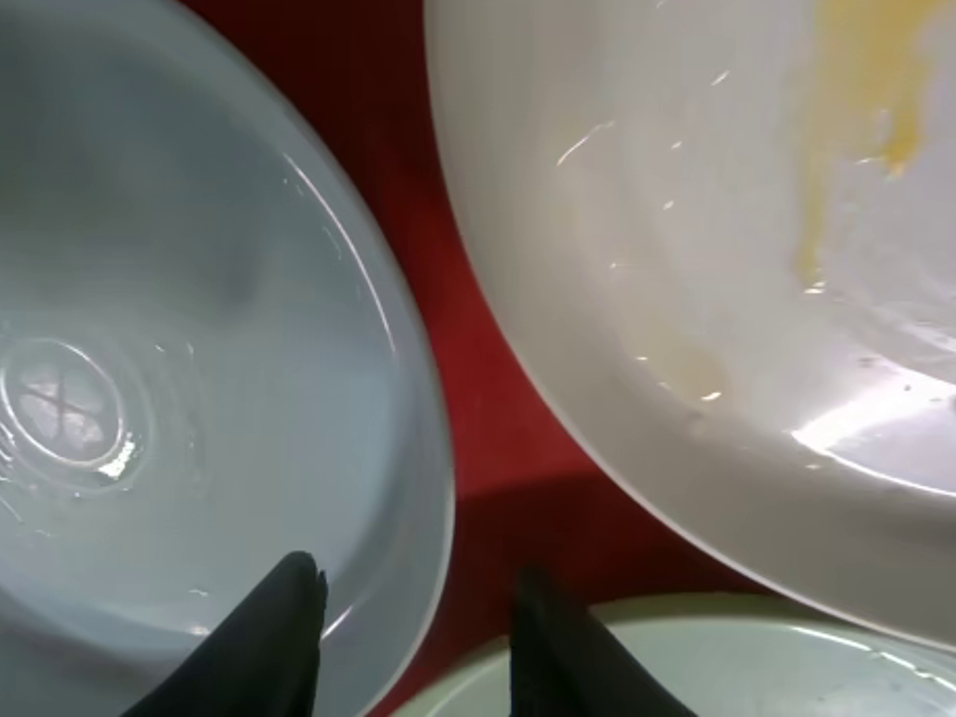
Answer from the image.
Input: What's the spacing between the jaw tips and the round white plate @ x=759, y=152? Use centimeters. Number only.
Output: 8.1
